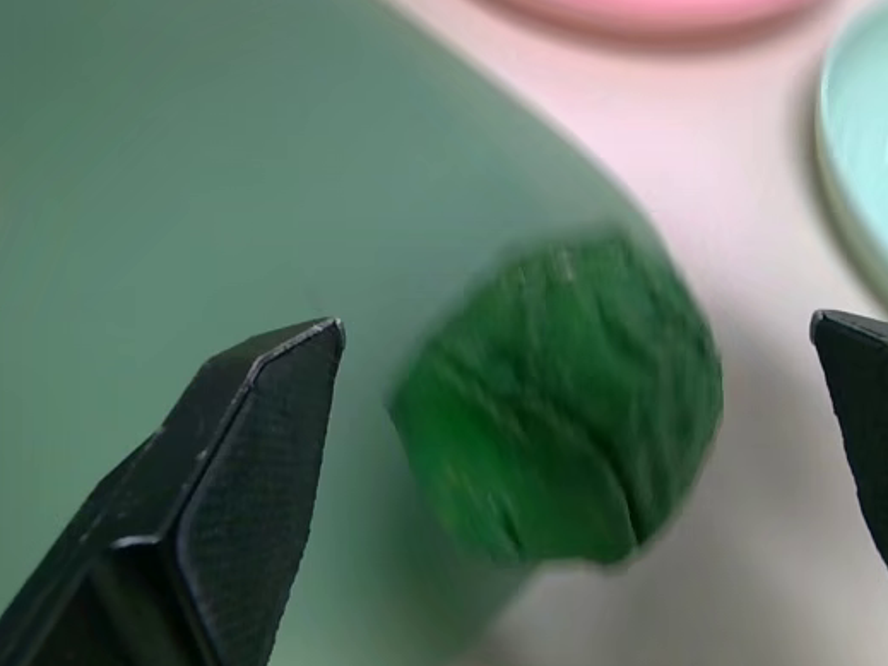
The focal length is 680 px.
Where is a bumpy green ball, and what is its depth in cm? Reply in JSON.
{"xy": [562, 396], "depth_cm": 9.5}
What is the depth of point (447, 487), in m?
0.101
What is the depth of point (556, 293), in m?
0.101
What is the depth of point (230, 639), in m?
0.064
